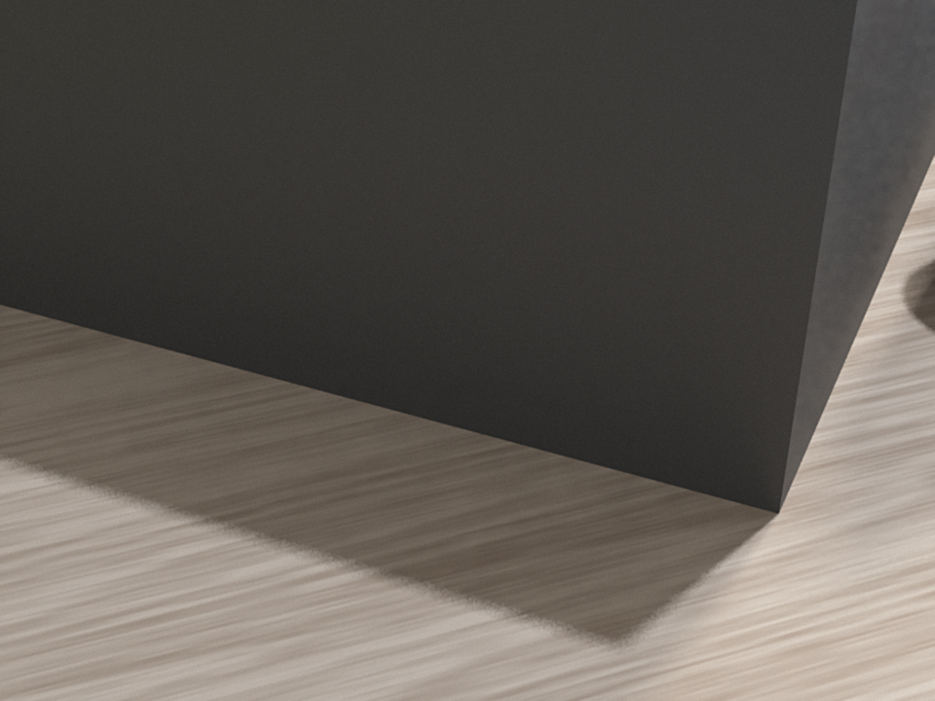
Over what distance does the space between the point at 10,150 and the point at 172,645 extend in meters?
0.21

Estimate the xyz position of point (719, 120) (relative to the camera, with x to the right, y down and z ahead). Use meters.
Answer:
(0.073, -0.067, 0.517)

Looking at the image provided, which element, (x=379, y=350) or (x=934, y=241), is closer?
(x=379, y=350)

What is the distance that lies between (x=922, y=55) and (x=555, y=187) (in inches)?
7.33

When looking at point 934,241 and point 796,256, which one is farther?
point 934,241

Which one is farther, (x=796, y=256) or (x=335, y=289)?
(x=335, y=289)

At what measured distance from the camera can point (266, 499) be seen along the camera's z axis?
58.4cm

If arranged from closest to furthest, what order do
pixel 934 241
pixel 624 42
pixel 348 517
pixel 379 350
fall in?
pixel 624 42
pixel 348 517
pixel 379 350
pixel 934 241

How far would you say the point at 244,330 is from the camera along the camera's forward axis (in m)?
0.64

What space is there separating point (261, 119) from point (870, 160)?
0.661 feet

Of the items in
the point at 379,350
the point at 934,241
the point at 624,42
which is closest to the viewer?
the point at 624,42

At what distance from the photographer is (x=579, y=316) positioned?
574mm

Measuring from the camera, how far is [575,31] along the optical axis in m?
0.52

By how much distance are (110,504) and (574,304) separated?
0.541 ft

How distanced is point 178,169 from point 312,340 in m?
0.07

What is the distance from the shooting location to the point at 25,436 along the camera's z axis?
0.61 meters

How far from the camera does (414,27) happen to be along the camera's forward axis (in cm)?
54.1

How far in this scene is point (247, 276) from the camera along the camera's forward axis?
621 millimetres

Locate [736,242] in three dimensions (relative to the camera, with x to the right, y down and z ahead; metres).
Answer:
(0.081, -0.033, 0.536)

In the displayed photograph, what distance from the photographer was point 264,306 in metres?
0.62

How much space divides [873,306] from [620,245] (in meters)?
0.18

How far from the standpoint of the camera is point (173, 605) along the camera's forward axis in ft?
1.78

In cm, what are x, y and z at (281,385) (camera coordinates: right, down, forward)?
(-6.7, 1.2, 63.8)
